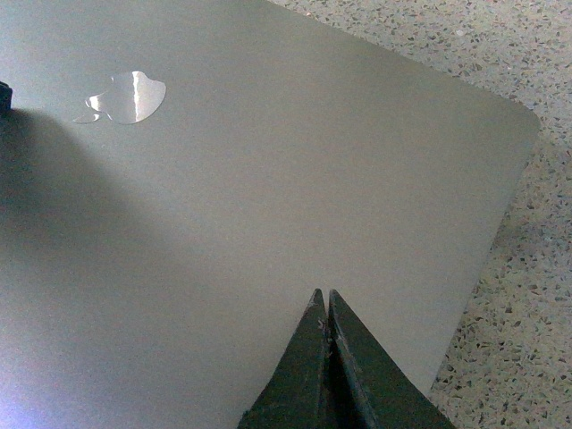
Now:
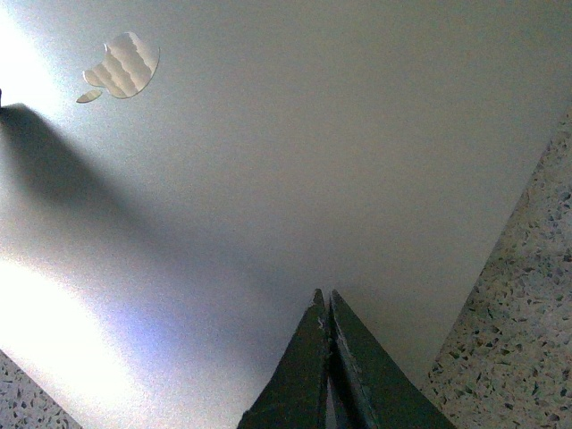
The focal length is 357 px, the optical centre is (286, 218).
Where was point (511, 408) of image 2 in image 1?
out of view
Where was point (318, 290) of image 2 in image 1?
on the gripper
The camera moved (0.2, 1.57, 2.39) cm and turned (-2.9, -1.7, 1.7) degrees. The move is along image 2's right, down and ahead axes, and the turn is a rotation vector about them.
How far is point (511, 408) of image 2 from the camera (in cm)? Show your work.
In image 1: out of view, so can't triangulate
Depth ≈ 11.4 cm
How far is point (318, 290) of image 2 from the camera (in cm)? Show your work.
In image 1: it moves with the camera, so can't triangulate
Depth ≈ 9.1 cm
